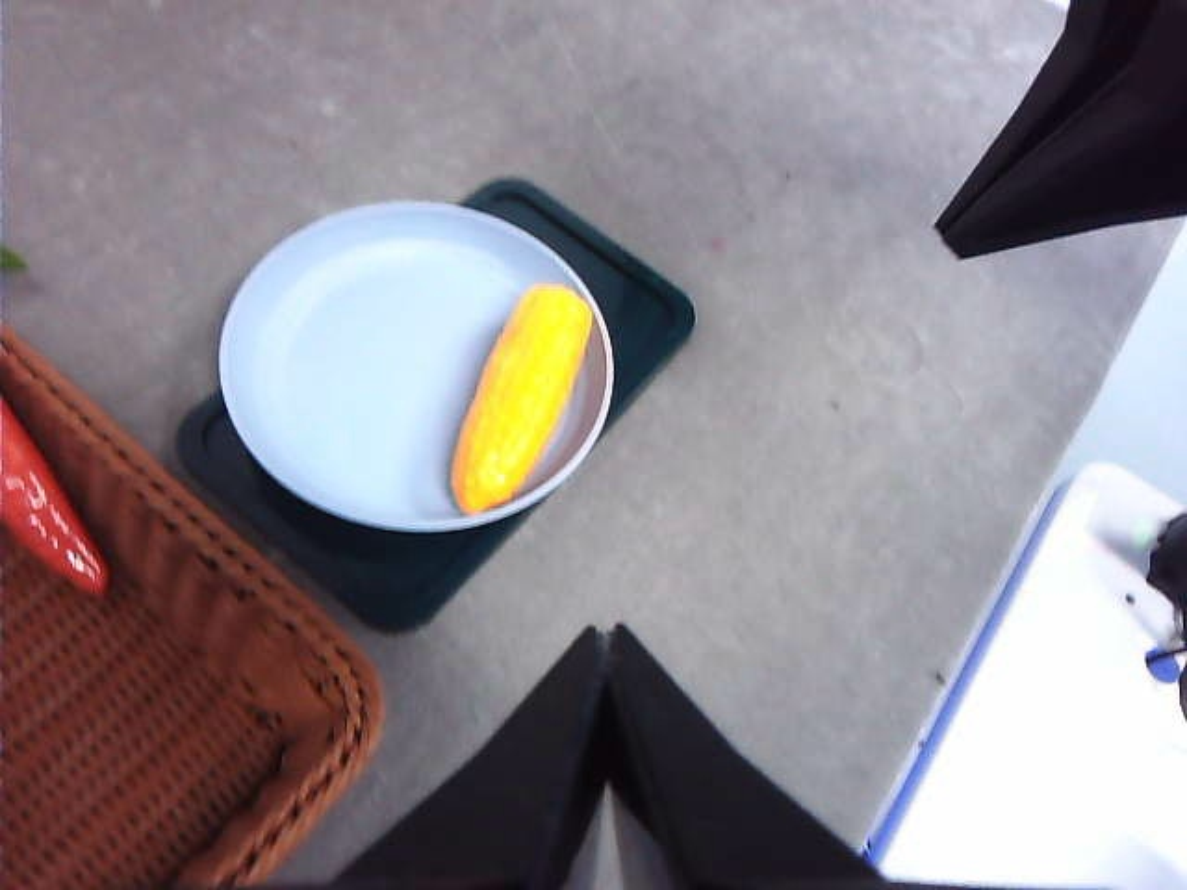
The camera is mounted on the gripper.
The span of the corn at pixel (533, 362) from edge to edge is 47 millimetres.
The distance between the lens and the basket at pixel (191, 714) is 368 millimetres.
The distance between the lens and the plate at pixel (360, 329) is 488 millimetres.
